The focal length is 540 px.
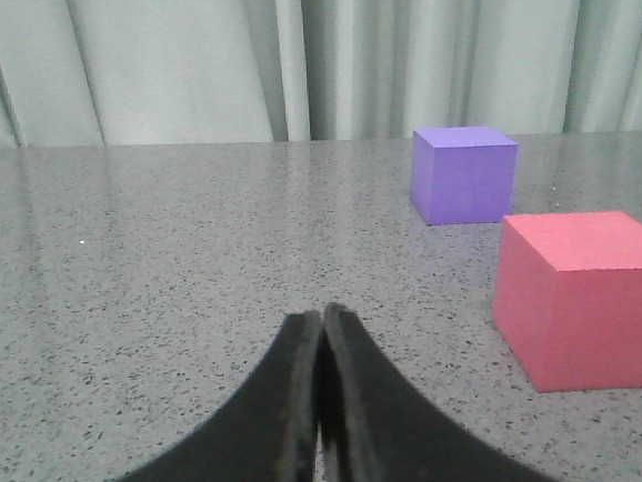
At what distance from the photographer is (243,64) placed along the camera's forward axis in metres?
0.60

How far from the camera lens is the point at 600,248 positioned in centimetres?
22.9

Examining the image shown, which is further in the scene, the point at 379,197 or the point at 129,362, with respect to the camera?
the point at 379,197

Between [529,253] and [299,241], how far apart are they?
178 millimetres

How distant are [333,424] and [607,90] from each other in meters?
0.68

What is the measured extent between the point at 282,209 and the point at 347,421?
1.191 feet

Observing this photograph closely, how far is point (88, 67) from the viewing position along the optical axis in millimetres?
593

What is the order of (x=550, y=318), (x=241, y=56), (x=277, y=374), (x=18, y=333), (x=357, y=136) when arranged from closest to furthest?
(x=277, y=374) → (x=550, y=318) → (x=18, y=333) → (x=241, y=56) → (x=357, y=136)

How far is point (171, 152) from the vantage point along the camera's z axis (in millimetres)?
598

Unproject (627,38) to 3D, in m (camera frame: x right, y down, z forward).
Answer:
(0.346, -0.230, 0.615)

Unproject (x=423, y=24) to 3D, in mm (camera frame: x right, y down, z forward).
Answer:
(114, -239, 597)

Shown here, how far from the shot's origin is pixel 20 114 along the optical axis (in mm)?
599

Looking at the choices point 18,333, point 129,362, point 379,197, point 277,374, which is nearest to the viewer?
point 277,374

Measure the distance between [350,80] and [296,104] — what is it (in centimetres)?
6.8

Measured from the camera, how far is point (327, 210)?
1.428 ft

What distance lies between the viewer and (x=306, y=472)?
7.5 centimetres

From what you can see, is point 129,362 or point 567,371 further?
point 129,362

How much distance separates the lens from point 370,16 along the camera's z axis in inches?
23.73

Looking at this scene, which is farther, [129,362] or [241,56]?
[241,56]

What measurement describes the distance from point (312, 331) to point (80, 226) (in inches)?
13.94

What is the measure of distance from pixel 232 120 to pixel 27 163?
0.720 feet

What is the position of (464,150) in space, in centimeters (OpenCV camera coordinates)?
(10.1, -6.3, 38.0)

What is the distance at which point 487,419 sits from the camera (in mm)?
221
